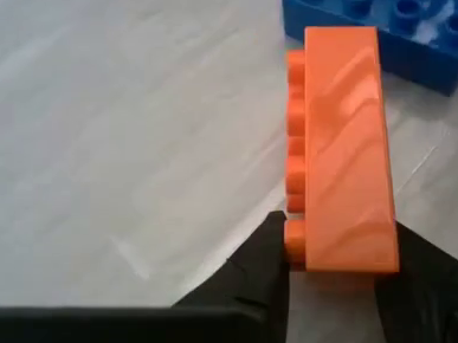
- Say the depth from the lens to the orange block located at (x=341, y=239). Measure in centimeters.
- 7.9 cm or so.
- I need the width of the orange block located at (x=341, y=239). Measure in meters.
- It's about 0.023 m across.
